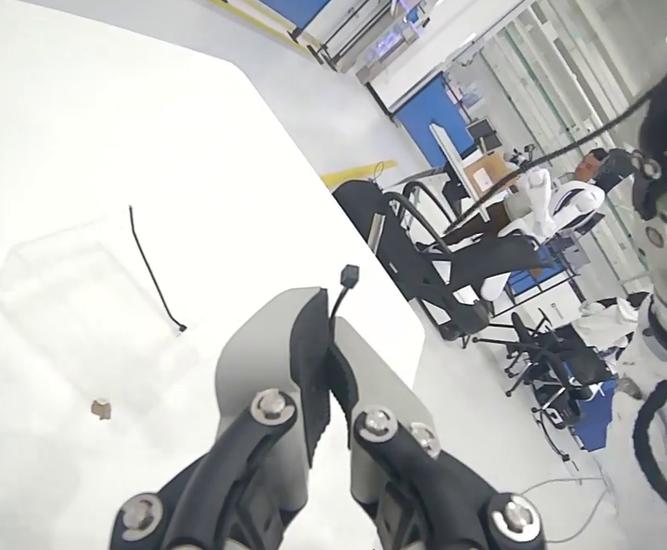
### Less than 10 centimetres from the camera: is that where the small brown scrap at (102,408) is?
No

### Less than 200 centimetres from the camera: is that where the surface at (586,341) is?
No

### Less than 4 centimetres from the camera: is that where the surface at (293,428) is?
No

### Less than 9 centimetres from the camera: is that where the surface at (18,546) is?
No

